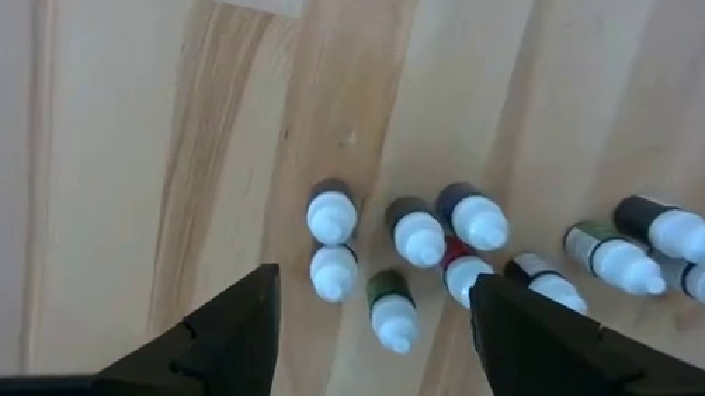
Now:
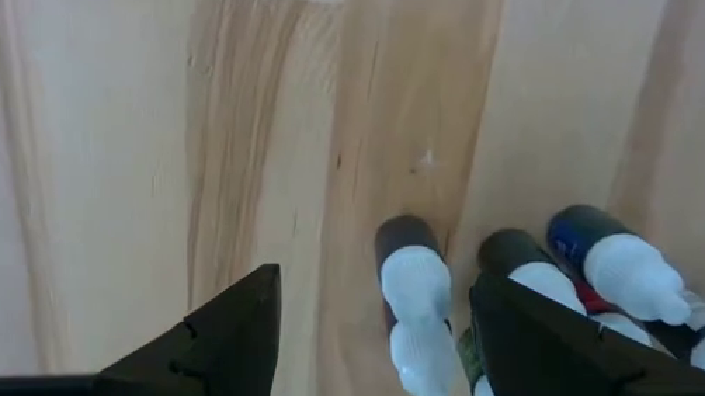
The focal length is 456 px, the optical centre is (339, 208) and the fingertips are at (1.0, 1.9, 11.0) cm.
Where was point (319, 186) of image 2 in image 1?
[270, 150]
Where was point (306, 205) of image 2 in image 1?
[260, 164]
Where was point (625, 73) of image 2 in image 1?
[493, 92]
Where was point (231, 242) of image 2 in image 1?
[198, 190]
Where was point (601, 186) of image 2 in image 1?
[476, 171]
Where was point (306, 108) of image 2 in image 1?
[266, 92]
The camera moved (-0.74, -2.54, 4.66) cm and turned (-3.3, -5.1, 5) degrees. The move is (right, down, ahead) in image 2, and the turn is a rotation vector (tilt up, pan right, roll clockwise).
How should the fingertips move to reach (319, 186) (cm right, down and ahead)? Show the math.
Match in image 1: (270, 150)
Lens distortion: small
Without the rotation = (270, 150) rotated by (3.3, 5.1, -5) degrees = (305, 128)
Shift in y = 128 − 186 = -58 px
Pixels from centre = 128 − 208 = -80 px
Depth = (focal length × move down − pixels from centre × move ahead) ÷ shift = (456 × (-2.54) − (-80) × 4.66) ÷ (-58) = (-1158.24 − (-372.8)) ÷ (-58) = -785.44 ÷ (-58) = 13.5 cm
Right of the camera = (x − centre x) × depth ÷ focal length = (319 − 339) × 13.5 ÷ 456 = -0.6 cm
Down from the camera = (y − centre y) × depth ÷ focal length = (186 − 208) × 13.5 ÷ 456 = -0.7 cm
Offset = (right, down, depth) − fingertips = (-0.6, -0.7, 13.5) − (1.0, 1.9, 11.0) = (-1.6, -2.6, 2.5) cm
Between the fingers? no
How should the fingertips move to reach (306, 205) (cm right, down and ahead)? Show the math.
Match in image 1: (260, 164)
Lens distortion: small
Without the rotation = (260, 164) rotated by (3.3, 5.1, -5) degrees = (296, 143)
Shift in y = 143 − 205 = -62 px
Pixels from centre = 143 − 208 = -65 px
Depth = (focal length × move down − pixels from centre × move ahead) ÷ shift = (456 × (-2.54) − (-65) × 4.66) ÷ (-62) = (-1158.24 − (-302.9)) ÷ (-62) = -855.34 ÷ (-62) = 13.8 cm
Right of the camera = (x − centre x) × depth ÷ focal length = (306 − 339) × 13.8 ÷ 456 = -1.0 cm
Down from the camera = (y − centre y) × depth ÷ focal length = (205 − 208) × 13.8 ÷ 456 = -0.1 cm
Offset = (right, down, depth) − fingertips = (-1.0, -0.1, 13.8) − (1.0, 1.9, 11.0) = (-2.0, -2.0, 2.8) cm
Between the fingers? no
